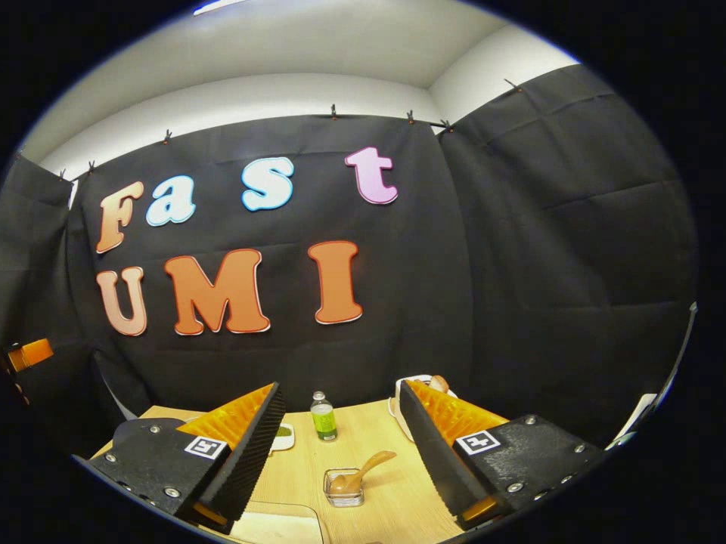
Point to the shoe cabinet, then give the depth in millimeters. No shoe cabinet in this image.
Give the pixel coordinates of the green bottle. (324,417)
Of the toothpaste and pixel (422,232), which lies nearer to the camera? Not in view.
